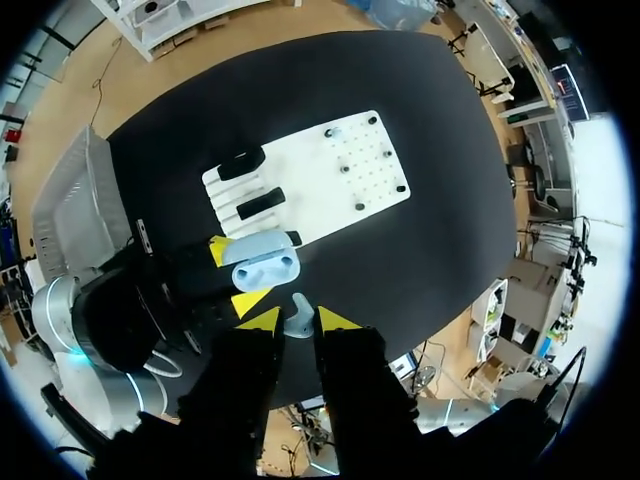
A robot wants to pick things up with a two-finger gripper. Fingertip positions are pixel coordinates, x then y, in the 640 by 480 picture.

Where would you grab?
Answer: [[238, 151], [248, 182]]

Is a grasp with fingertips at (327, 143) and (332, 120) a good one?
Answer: Yes

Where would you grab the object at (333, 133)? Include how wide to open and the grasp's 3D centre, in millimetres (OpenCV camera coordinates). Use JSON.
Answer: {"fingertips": [[328, 123], [336, 143]], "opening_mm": 33, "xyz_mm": [38, -149, 289]}

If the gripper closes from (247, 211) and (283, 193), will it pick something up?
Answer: No

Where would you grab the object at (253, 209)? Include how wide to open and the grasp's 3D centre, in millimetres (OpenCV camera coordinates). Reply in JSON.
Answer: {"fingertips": [[255, 190], [267, 217]], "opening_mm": 42, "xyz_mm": [-63, -40, 286]}

